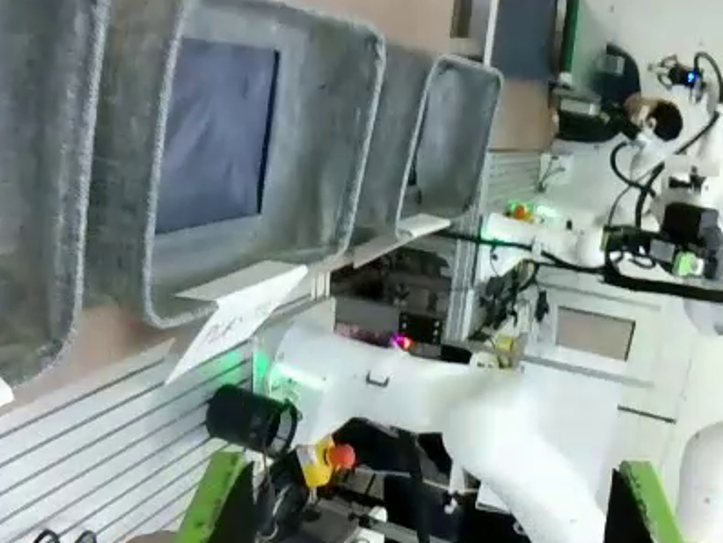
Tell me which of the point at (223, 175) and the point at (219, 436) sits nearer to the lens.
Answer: The point at (223, 175)
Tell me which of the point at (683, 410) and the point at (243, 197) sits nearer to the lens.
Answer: The point at (243, 197)
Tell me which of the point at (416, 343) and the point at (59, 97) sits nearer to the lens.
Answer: The point at (59, 97)
